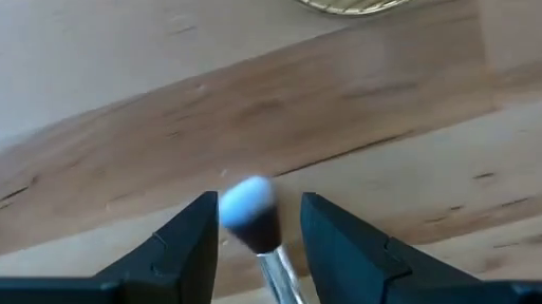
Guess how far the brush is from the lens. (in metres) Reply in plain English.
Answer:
Roughly 0.129 metres.
